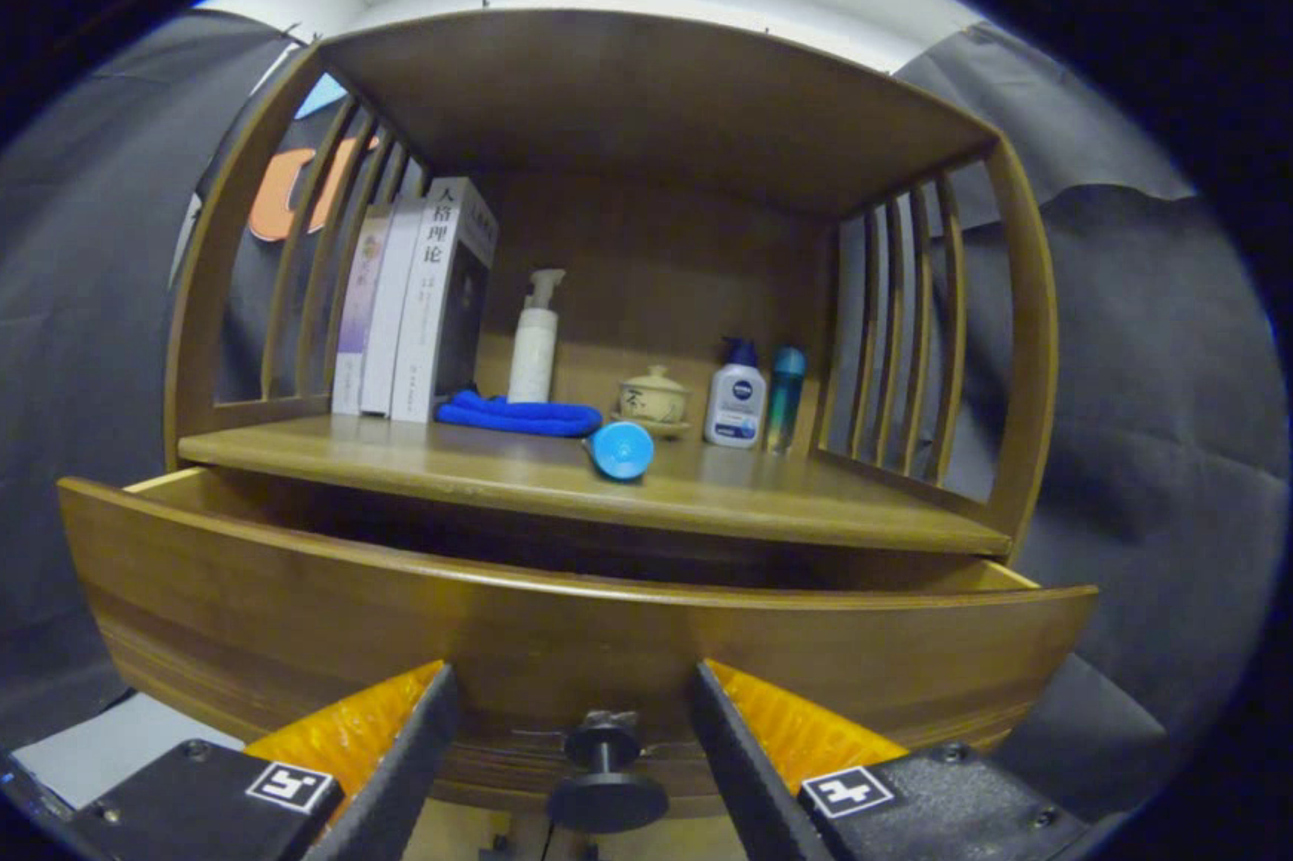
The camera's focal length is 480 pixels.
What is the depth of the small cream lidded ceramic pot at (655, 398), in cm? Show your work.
Physical size ≈ 7.6 cm
Edges: (619, 385), (686, 413)
Apparent size = sqrt((686 - 619)^2 + (413 - 385)^2) = 73 px
Depth = focal length * physical size / apparent size = 480 * 7.6 / 73 = 50.0 cm
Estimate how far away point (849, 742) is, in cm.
8.1
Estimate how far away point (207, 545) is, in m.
0.132
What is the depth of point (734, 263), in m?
0.505
